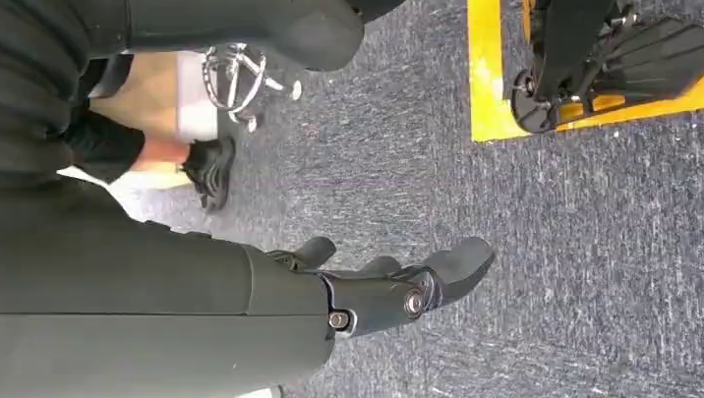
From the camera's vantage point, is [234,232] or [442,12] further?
[234,232]

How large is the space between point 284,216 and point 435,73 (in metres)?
0.636

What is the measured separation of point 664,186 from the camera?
1.708ft

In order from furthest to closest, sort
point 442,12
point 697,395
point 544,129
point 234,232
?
1. point 234,232
2. point 442,12
3. point 544,129
4. point 697,395

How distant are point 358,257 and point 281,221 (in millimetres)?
360

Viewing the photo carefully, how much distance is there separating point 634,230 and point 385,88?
1.844 ft

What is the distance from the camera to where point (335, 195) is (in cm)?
106.5

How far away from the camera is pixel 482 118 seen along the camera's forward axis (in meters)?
0.736

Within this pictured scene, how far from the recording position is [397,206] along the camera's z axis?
2.930 ft

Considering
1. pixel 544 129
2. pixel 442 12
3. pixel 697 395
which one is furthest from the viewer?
pixel 442 12

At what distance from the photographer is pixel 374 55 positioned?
0.959m

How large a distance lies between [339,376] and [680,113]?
0.871m

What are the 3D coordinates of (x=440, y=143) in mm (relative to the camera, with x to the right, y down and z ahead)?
(171, -105, 808)

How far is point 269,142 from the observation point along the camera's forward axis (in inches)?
51.77

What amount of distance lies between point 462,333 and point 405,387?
19.9 centimetres

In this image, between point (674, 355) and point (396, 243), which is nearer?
point (674, 355)

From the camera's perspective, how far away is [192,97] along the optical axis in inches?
66.32

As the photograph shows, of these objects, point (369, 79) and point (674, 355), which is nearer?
point (674, 355)

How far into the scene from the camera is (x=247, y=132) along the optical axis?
1.440m

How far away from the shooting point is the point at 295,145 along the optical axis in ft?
3.949

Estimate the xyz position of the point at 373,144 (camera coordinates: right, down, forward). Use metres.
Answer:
(0.049, -0.121, 0.957)

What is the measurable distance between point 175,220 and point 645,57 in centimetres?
195.1

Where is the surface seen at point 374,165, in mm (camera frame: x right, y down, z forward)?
(51, -75, 953)
